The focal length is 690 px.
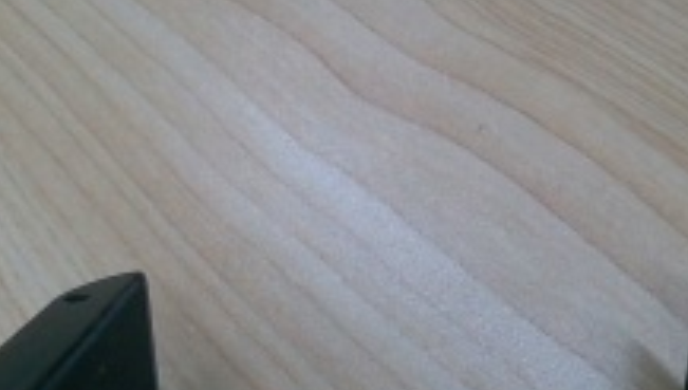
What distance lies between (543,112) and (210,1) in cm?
7.2

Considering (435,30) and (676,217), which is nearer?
(676,217)

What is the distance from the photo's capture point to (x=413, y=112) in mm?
131

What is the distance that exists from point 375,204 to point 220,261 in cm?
2.8

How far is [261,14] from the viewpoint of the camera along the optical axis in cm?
14.6

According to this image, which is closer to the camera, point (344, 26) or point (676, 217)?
point (676, 217)

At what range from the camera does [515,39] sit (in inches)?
5.56

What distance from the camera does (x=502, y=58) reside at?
138 millimetres

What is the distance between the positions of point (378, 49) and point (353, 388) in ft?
0.230

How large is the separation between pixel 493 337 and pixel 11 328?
0.248 ft

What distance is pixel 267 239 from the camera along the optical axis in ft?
0.380

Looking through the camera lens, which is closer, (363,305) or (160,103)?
(363,305)

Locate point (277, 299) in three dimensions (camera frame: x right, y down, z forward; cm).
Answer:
(-1.0, 1.7, 11.0)

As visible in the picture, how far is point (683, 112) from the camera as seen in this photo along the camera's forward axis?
0.426ft

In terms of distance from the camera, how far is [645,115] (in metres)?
0.129

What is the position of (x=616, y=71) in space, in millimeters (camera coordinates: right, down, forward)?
(54, -24, 136)

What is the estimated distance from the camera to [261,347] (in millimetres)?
105

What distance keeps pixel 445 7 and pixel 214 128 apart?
0.055 metres

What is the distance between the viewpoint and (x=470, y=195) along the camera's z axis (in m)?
0.120

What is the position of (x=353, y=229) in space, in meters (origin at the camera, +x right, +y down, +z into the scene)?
(0.002, 0.006, 0.117)

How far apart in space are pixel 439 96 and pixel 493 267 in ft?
0.123
